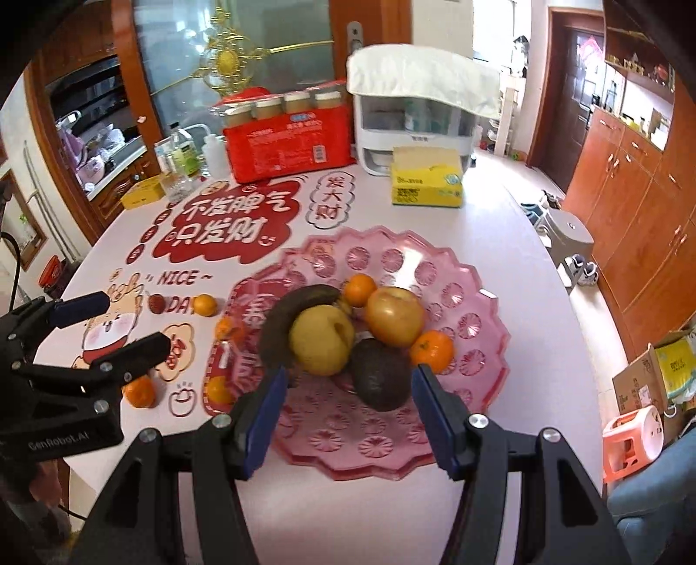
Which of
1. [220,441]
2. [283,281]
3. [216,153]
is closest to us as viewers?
[220,441]

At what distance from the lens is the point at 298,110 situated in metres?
0.467

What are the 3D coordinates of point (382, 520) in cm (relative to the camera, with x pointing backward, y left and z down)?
(-18.6, -3.2, 21.1)

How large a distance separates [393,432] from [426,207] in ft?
1.307

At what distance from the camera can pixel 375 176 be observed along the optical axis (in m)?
0.545

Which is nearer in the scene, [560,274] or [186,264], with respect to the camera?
[186,264]

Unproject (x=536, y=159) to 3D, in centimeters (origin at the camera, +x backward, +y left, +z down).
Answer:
(-217.7, -215.6, -161.1)

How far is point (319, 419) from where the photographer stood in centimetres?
22.7

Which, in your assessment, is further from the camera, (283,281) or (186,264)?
(186,264)

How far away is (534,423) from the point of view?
22.5cm

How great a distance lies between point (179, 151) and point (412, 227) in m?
0.672

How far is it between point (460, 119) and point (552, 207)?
1985 mm

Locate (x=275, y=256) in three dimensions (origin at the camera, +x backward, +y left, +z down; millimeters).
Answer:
(-404, 115, -68)

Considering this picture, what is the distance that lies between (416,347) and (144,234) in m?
0.651

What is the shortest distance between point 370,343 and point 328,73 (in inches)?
26.96

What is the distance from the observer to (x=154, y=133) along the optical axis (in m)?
0.572

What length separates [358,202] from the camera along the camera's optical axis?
0.481 m

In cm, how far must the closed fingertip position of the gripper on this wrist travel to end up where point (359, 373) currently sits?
10.9

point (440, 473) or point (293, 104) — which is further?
point (293, 104)

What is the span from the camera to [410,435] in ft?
0.658

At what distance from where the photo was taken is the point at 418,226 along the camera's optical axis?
0.429m

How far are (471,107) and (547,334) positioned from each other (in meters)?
0.417

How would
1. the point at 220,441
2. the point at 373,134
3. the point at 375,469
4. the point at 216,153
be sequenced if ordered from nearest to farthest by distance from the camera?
1. the point at 220,441
2. the point at 375,469
3. the point at 373,134
4. the point at 216,153

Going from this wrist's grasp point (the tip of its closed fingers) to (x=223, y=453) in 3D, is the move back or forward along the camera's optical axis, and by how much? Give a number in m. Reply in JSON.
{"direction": "back", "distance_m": 0.069}

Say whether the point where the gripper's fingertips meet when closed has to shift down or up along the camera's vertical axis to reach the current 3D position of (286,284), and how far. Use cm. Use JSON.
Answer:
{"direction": "up", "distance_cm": 5.4}

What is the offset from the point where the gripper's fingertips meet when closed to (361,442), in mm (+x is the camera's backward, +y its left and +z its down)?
(-72, -9, 85)

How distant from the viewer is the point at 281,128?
1.565 feet
